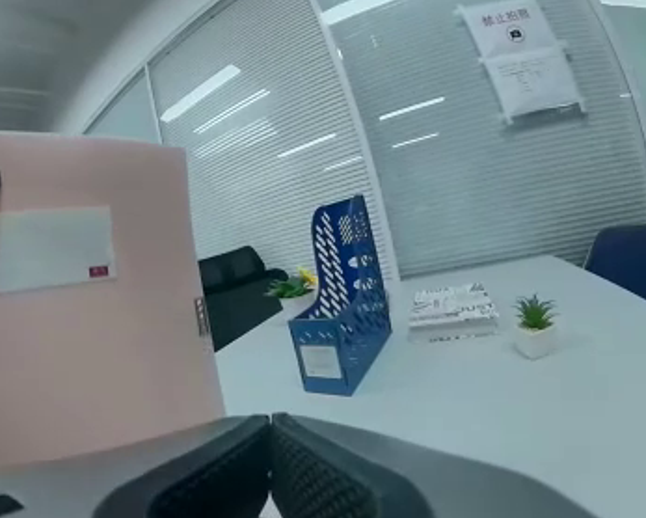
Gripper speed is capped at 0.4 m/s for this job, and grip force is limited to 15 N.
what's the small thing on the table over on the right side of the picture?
It's a small green plant in a white pot.
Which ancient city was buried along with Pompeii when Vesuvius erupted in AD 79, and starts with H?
Herculaneum
What's the depth to the file holder near (341,297)? [cm]
59.5 cm
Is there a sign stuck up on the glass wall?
Yes, there's a sign taped to the glass at the upper right.
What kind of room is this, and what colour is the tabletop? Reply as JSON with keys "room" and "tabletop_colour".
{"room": "office", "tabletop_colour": "white"}
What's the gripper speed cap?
0.4 m/s
